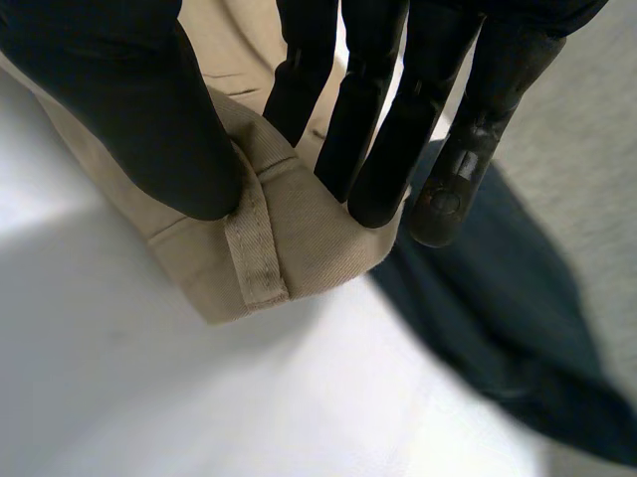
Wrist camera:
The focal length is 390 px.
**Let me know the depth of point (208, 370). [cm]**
It's 15.8cm away.

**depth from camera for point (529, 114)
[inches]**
It's about 22.3in away.

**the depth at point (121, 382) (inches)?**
I'd estimate 5.3in.

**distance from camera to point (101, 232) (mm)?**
The depth is 155mm.

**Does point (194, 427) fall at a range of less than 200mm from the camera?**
Yes

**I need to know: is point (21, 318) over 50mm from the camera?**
Yes

